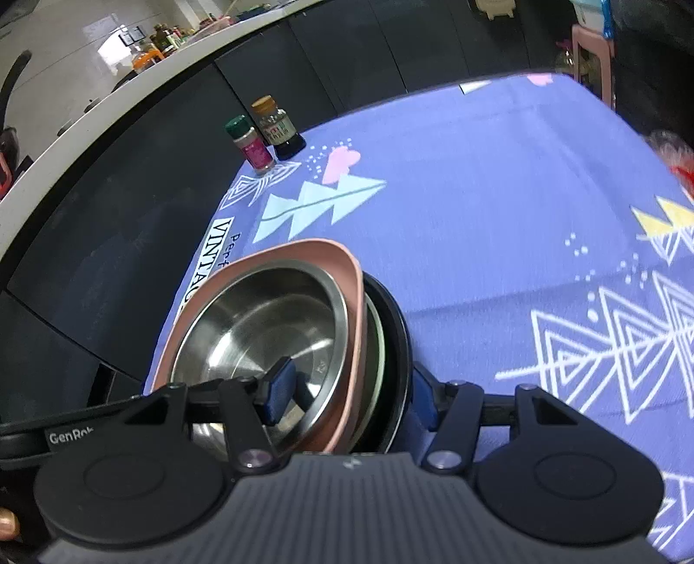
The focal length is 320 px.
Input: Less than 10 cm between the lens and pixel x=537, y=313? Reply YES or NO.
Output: NO
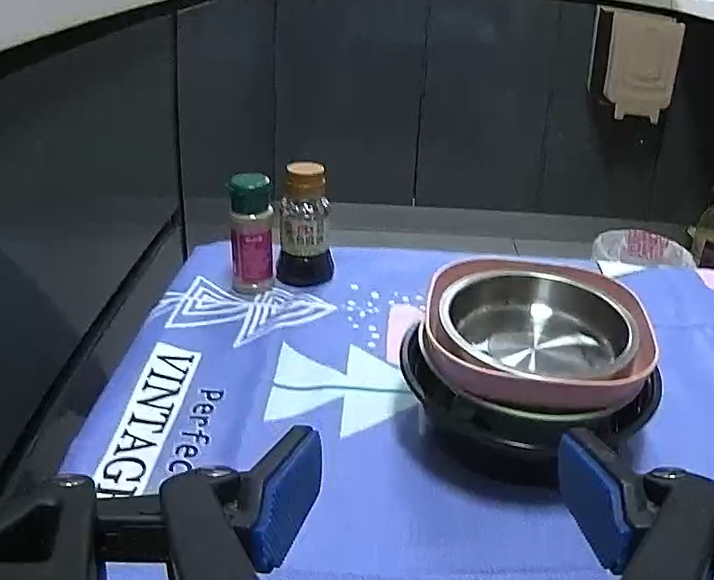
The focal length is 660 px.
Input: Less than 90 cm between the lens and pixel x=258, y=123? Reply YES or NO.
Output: NO
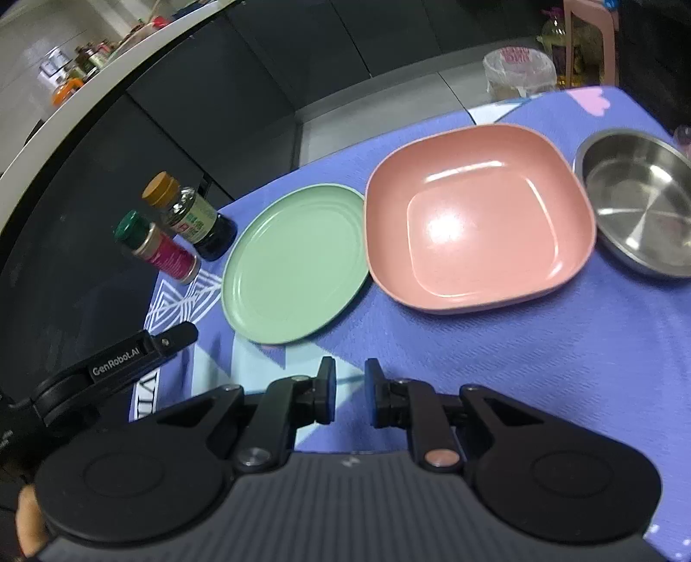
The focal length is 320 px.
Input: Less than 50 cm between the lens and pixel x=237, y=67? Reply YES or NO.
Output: NO
